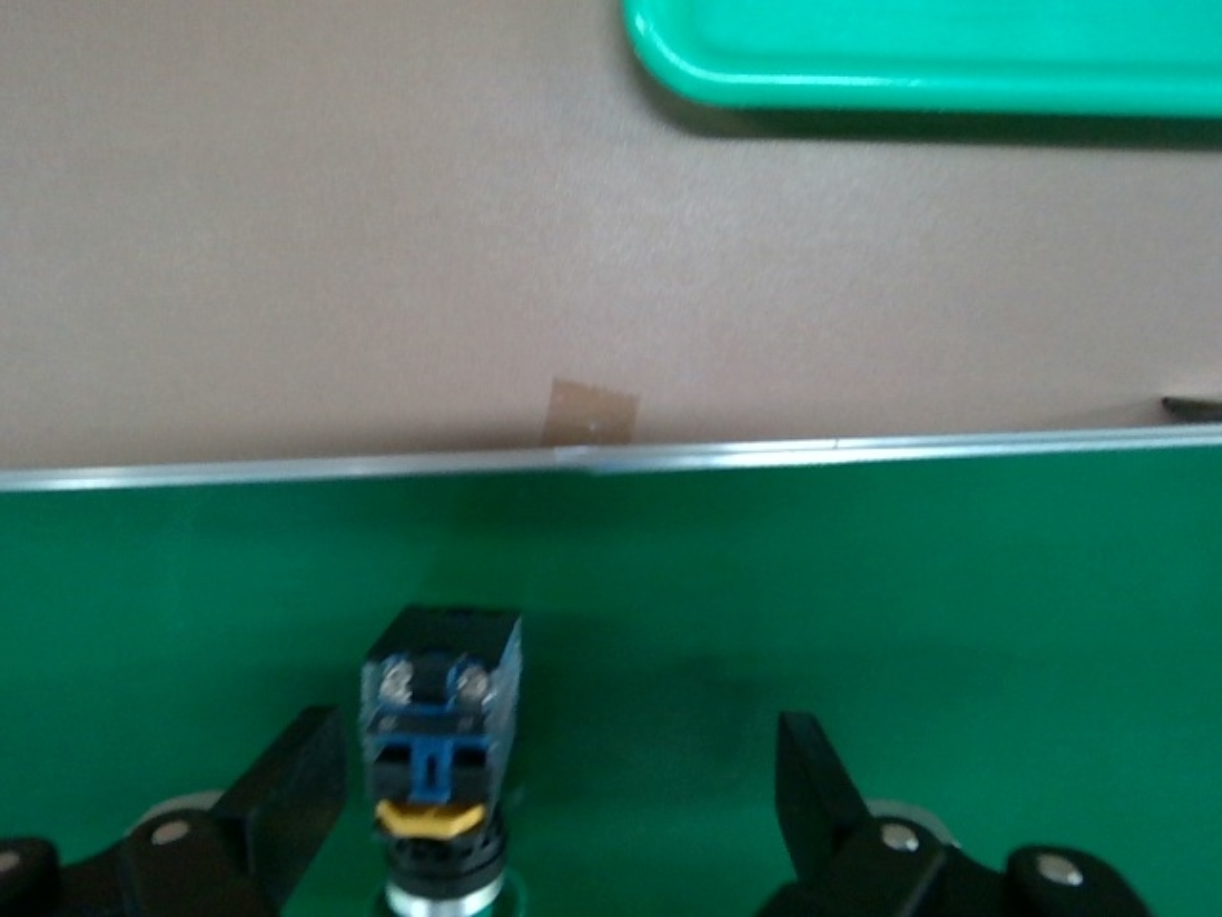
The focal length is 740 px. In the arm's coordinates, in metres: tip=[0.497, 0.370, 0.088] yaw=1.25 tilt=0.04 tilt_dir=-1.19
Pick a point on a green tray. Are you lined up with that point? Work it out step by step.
Green tray: at (909, 56)
Going straight down, the gripper lands at: (575, 682)
Gap right in the image ≈ 0.101 m
Gap up in the image ≈ 0.172 m
Image right, in the arm's axes = (cos(yaw), sin(yaw)) = (cos(1.25), sin(1.25)) = (0.315, 0.949)
Image up, in the arm's axes = (-sin(yaw), cos(yaw)) = (-0.949, 0.315)
Move = gap right · image right + gap up · image up = 0.101 · (0.315, 0.949) + 0.172 · (-0.949, 0.315) = (-0.131, 0.150) m
Goal = tip + move = (0.497, 0.370) + (-0.131, 0.150) = (0.366, 0.520) m
Distance to move = √((-0.131)² + 0.150²) = 0.199 m
Lined up (within 0.02 m)? 0.199 ≥ 0.02, so no
